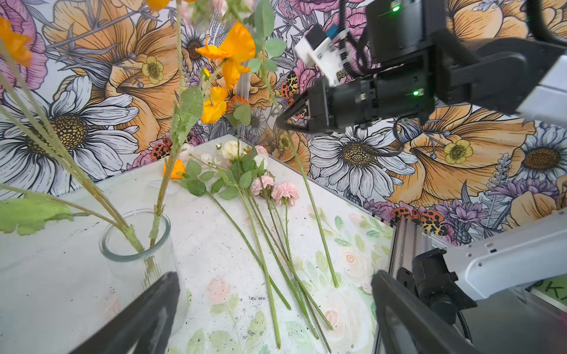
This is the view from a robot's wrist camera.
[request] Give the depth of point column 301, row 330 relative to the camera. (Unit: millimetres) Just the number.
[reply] 356
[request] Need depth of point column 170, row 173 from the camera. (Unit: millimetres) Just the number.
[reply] 232
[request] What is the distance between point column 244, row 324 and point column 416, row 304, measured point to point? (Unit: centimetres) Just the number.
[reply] 36.0
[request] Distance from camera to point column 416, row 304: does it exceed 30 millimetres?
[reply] Yes
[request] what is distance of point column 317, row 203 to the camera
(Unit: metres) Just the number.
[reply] 0.632
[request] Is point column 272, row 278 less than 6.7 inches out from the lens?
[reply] No
